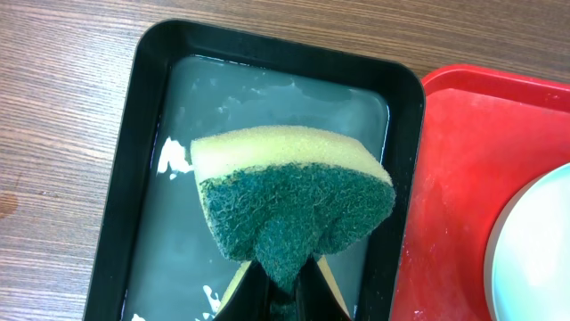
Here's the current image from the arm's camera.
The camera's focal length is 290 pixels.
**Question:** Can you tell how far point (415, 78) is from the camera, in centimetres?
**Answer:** 18.5 cm.

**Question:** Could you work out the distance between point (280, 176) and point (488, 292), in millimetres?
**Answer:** 236 mm.

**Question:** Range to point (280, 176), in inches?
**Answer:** 2.6 in.

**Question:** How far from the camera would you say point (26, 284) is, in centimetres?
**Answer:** 21.1 cm.

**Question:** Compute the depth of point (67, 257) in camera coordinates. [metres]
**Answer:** 0.213 m.

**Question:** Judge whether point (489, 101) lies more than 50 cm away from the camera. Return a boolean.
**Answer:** False

